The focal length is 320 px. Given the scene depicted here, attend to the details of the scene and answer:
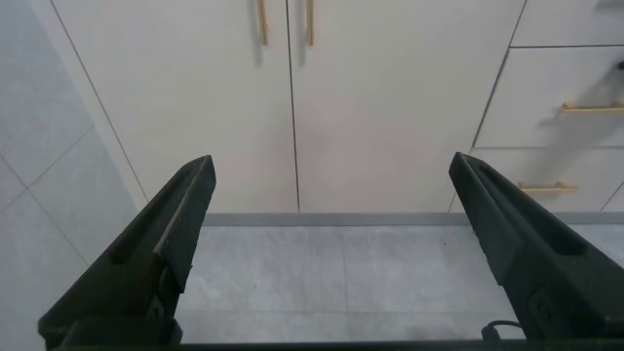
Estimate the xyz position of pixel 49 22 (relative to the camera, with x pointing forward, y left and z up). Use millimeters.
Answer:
(557, 467, 277)

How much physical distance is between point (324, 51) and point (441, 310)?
676 millimetres

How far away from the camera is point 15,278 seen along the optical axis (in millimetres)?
496

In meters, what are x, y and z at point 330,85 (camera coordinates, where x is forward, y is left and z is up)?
(0.649, -0.039, 0.190)

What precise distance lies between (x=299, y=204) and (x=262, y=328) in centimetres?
32.6

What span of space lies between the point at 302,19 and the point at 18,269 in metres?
0.634

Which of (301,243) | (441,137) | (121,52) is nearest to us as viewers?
(121,52)

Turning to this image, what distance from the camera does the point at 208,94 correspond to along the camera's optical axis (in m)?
0.657

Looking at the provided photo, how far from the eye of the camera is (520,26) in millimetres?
576

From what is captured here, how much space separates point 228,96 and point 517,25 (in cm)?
56.9

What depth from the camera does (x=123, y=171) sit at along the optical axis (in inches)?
30.71

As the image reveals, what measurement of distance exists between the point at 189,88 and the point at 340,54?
31.4cm

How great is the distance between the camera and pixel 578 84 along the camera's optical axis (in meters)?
0.659

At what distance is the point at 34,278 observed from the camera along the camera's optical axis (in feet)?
1.744

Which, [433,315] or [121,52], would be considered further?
[433,315]

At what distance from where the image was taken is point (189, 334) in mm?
738

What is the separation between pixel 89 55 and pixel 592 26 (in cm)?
94.9

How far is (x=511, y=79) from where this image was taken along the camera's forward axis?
2.114ft

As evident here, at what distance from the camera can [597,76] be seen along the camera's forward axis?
64.9cm

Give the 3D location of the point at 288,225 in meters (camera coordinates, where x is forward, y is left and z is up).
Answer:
(1.001, 0.073, -0.150)

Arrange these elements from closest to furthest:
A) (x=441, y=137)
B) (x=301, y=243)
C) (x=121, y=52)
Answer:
(x=121, y=52) < (x=441, y=137) < (x=301, y=243)

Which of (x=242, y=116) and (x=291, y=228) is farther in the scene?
(x=291, y=228)
